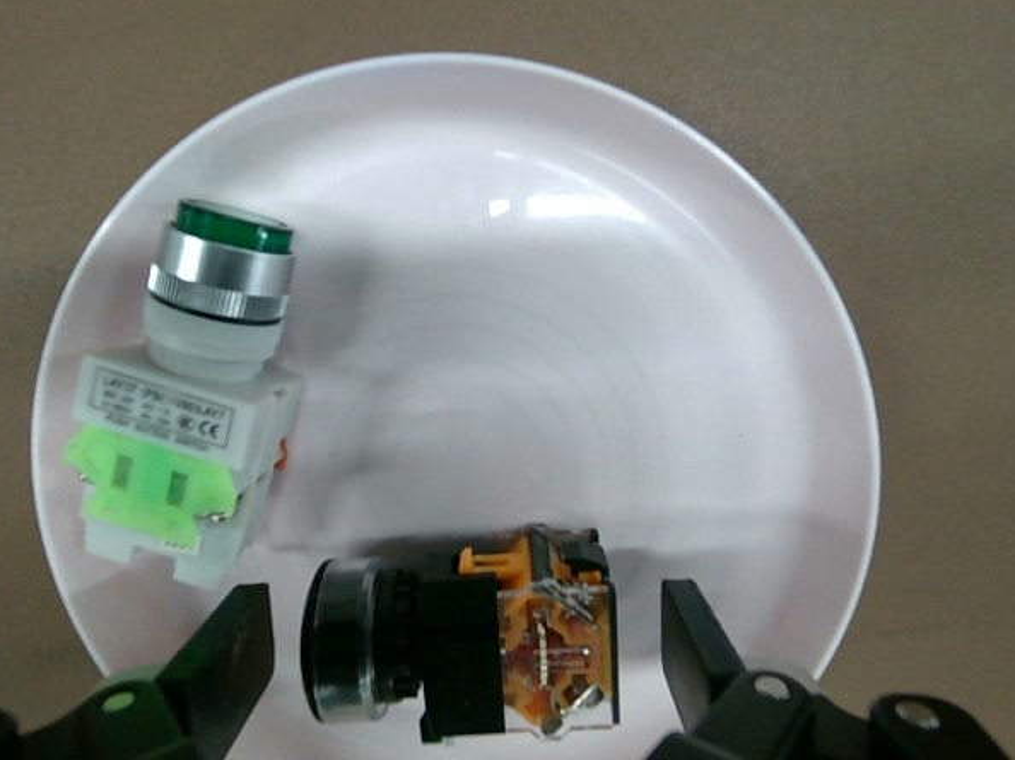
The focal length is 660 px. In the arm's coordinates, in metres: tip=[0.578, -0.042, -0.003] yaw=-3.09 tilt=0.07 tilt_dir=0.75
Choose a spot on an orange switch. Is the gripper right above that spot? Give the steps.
Orange switch: pixel (463, 643)
Where the gripper would land: (465, 593)
Error right in the image ≈ 0.002 m
Error up in the image ≈ 0.002 m
Image right, in the arm's axes = (cos(yaw), sin(yaw)) = (cos(-3.09), sin(-3.09)) = (-0.999, -0.052)
Image up, in the arm's axes = (-sin(yaw), cos(yaw)) = (0.052, -0.999)
Move = error right × image right + error up × image up = 0.002 × (-0.999, -0.052) + 0.002 × (0.052, -0.999) = (-0.002, -0.002) m
New position = tip + move = (0.578, -0.042) + (-0.002, -0.002) = (0.576, -0.044) m
Length of the move = √((-0.002)² + (-0.002)²) = 0.003 m
Lined up (within 0.02 m)? 0.003 < 0.02, so yes
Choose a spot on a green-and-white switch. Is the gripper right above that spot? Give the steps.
Green-and-white switch: pixel (190, 402)
Where the gripper would land: (465, 593)
Error right in the image ≈ -0.050 m
Error up in the image ≈ 0.056 m
Image right, in the arm's axes = (cos(yaw), sin(yaw)) = (cos(-3.09), sin(-3.09)) = (-0.999, -0.052)
Image up, in the arm's axes = (-sin(yaw), cos(yaw)) = (0.052, -0.999)
Move = error right × image right + error up × image up = -0.050 × (-0.999, -0.052) + 0.056 × (0.052, -0.999) = (0.053, -0.053) m
New position = tip + move = (0.578, -0.042) + (0.053, -0.053) = (0.631, -0.095) m
Length of the move = √(0.053² + (-0.053)²) = 0.075 m
Lined up (within 0.02 m)? 0.075 ≥ 0.02, so no
